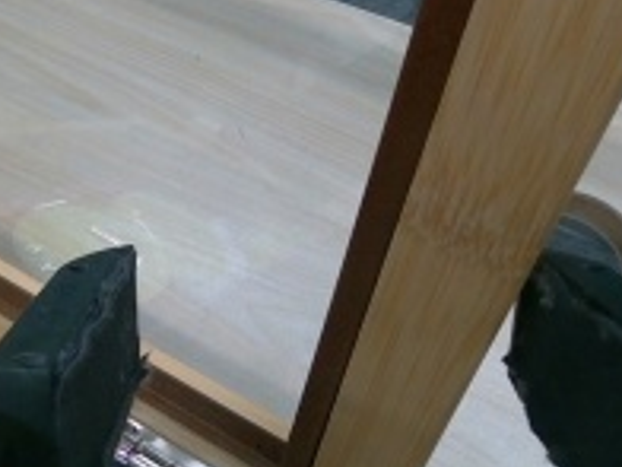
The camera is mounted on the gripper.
> Which is farther from the spot the photo was taken from, point (20,373) or point (388,287)?
Point (388,287)
> Say the depth of point (112,81).
319 millimeters
> Distance of point (360,36) from camera < 500 millimeters?
Yes
> Now find how far point (36,452) is from point (591,351).
59 millimeters
> How far off is point (36,452) from whoever took this picture?
65 millimeters
> please estimate depth for point (242,49)
332 millimeters
> Find the depth of point (591,351).
77 millimeters
